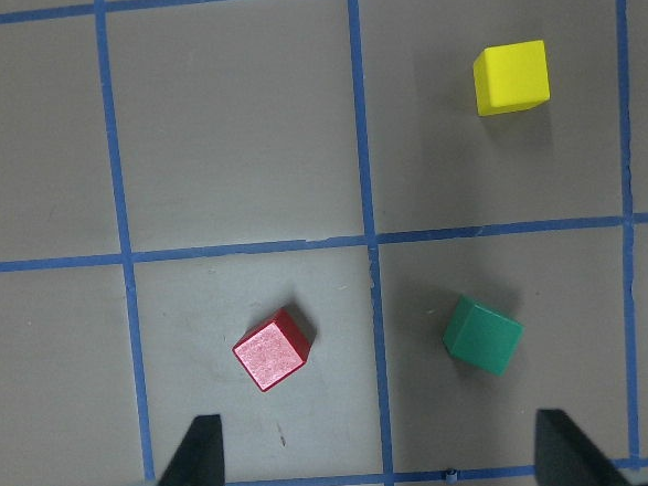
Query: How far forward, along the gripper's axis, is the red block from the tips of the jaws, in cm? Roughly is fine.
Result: 28 cm ahead.
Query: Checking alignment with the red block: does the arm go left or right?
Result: My answer: left.
